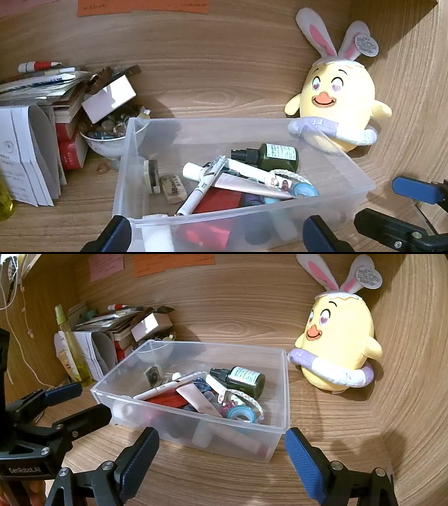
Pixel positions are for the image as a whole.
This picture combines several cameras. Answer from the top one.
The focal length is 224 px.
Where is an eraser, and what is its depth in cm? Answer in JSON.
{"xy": [174, 189], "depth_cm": 25.8}
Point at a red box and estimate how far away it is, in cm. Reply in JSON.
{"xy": [217, 203], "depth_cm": 23.3}
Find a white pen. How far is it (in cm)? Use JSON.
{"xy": [203, 189], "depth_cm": 22.7}
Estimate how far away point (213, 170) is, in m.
0.264
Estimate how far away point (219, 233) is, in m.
0.170
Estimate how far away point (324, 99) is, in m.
0.341
